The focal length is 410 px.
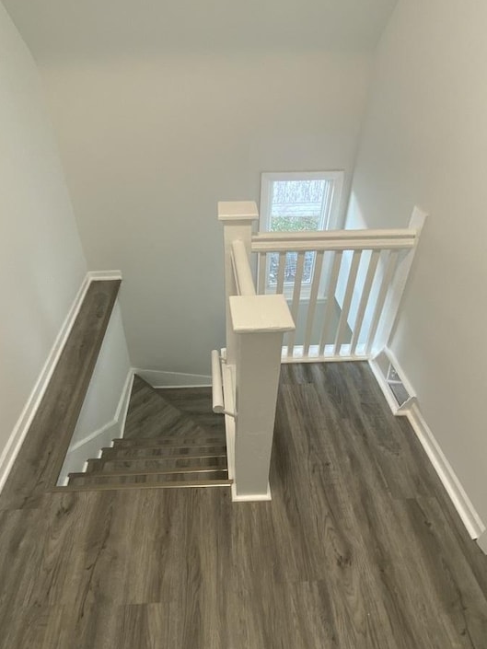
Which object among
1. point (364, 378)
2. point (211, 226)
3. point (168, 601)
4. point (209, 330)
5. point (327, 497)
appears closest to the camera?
point (168, 601)

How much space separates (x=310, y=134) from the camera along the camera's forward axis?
2.88 metres

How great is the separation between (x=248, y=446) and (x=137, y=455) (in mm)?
1445

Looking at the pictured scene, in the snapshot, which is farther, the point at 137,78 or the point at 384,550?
the point at 137,78

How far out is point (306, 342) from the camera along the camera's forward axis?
240 centimetres

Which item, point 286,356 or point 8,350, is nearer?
point 8,350

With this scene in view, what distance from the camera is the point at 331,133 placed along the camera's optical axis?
9.46 feet

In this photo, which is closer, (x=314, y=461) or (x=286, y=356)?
(x=314, y=461)

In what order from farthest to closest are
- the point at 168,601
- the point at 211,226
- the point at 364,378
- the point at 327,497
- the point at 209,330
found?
1. the point at 209,330
2. the point at 211,226
3. the point at 364,378
4. the point at 327,497
5. the point at 168,601

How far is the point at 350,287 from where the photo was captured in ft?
7.24

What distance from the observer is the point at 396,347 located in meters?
2.28

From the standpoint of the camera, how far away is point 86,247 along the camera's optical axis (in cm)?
317

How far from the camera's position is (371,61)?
2609mm

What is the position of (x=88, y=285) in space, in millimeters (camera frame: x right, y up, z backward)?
(-1220, 301, -3221)

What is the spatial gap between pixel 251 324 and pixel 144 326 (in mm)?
2681

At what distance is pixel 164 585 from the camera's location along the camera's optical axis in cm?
141

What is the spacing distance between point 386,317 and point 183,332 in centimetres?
198

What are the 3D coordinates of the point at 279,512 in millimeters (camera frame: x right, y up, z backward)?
(146, -768, -1650)

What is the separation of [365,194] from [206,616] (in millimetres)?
2554

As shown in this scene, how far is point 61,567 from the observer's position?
145cm

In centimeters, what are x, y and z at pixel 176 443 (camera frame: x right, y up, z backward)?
(-48, -85, -288)

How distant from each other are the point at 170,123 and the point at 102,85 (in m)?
0.45

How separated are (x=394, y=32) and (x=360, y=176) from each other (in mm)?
826
